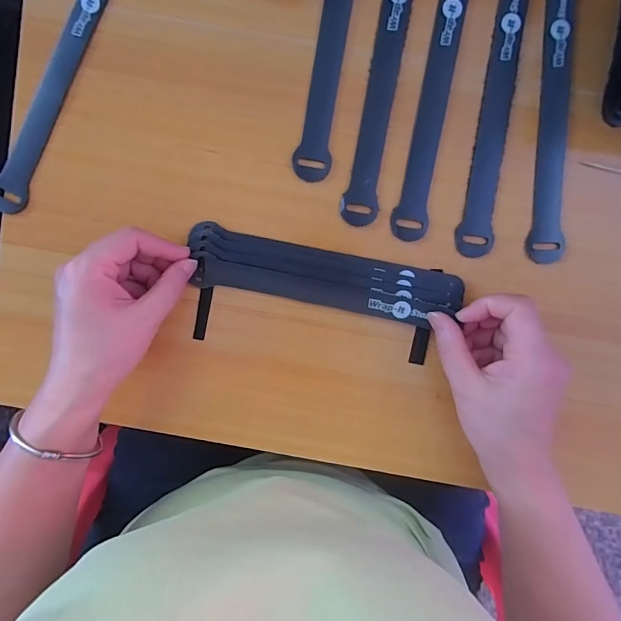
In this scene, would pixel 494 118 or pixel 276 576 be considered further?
pixel 494 118

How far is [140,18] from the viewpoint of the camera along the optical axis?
10.88 inches

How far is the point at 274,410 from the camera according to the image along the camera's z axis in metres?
0.32

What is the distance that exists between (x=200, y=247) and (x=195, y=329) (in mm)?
61

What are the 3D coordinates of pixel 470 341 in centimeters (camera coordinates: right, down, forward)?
(11.2, 2.1, 29.2)

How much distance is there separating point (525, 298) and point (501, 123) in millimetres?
130

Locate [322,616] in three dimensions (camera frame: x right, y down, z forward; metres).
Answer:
(0.005, 0.130, 0.181)

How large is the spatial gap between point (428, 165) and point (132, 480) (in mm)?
374

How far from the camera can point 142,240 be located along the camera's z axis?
0.26 meters

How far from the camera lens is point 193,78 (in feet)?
0.93

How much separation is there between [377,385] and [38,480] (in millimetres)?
230

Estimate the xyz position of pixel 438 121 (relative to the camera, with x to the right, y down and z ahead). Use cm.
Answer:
(9.2, -13.6, 28.7)

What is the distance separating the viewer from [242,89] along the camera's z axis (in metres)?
0.28

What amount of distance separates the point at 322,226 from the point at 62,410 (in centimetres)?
20.4

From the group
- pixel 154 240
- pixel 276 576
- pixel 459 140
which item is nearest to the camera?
pixel 276 576

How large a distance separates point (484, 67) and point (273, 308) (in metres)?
0.23

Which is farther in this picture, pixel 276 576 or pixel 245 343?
pixel 245 343

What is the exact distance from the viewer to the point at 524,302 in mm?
255

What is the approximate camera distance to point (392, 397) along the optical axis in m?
0.31

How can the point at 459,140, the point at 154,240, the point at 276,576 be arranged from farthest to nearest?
the point at 459,140 > the point at 154,240 > the point at 276,576

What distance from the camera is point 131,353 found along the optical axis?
25.7 centimetres

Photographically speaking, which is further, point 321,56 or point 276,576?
point 321,56

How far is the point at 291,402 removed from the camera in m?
0.32
